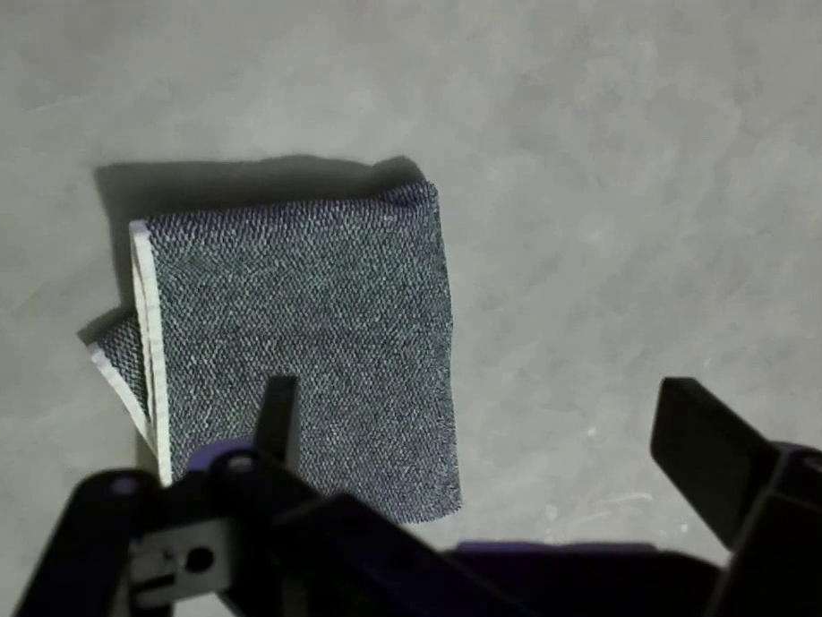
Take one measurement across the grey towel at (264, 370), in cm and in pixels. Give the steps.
True size ≈ 21.3 cm
Edge pixels: (117, 389), (450, 348)
Apparent size = √((450 − 117)² + (389 − 348)²) = 336 px
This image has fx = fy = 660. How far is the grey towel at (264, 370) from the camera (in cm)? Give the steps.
Depth = focal length × true size ÷ apparent size = 660 × 21.3 ÷ 336 = 41.8 cm
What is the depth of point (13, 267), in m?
0.37
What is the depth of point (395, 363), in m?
0.43
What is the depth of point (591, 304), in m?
0.52
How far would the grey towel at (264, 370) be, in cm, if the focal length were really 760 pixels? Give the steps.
Depth = focal length × true size ÷ apparent size = 760 × 21.3 ÷ 336 = 48.2 cm
